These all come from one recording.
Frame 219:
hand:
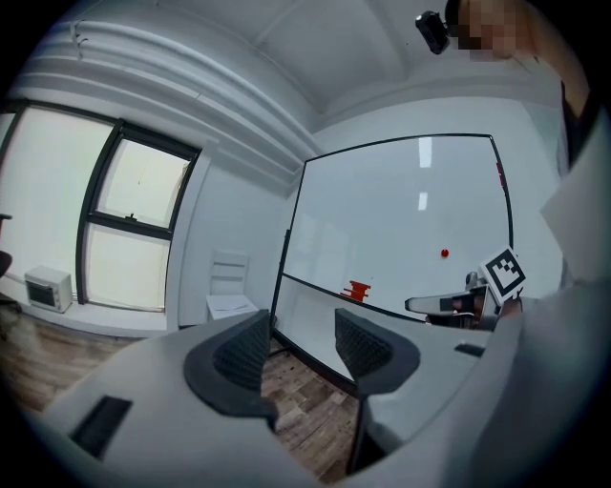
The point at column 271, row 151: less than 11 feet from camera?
yep
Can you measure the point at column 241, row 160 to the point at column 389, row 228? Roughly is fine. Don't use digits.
five feet
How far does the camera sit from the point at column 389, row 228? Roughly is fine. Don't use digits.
two feet
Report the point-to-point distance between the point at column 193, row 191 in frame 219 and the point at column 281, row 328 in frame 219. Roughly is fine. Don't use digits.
five feet
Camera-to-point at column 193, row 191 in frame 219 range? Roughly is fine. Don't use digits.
three feet
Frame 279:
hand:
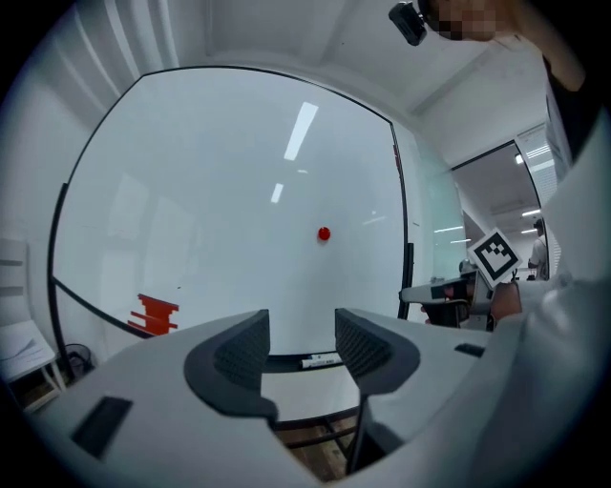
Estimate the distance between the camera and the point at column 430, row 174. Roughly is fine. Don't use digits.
three feet
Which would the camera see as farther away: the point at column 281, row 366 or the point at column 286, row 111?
the point at column 286, row 111
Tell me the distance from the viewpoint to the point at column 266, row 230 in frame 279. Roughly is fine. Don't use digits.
one foot
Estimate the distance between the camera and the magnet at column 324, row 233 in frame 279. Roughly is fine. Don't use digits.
one foot
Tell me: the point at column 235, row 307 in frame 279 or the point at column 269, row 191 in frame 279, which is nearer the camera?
the point at column 235, row 307 in frame 279
